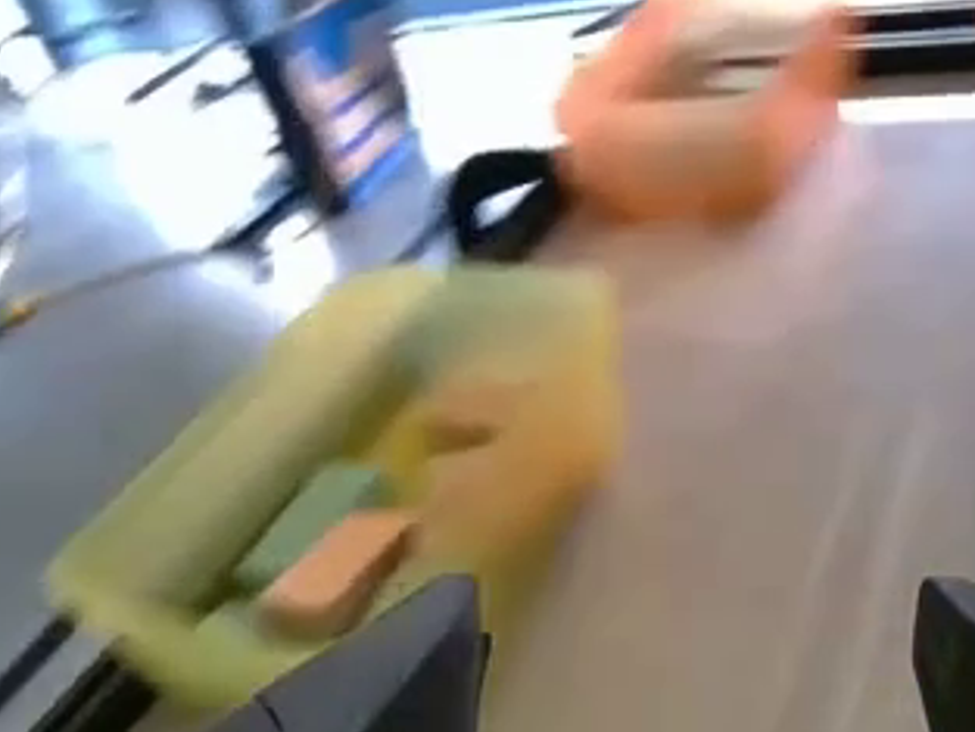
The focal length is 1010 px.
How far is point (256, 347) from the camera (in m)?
2.339
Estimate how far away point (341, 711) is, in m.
0.074
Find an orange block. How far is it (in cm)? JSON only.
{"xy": [313, 599], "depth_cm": 33.2}
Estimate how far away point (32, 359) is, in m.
2.556
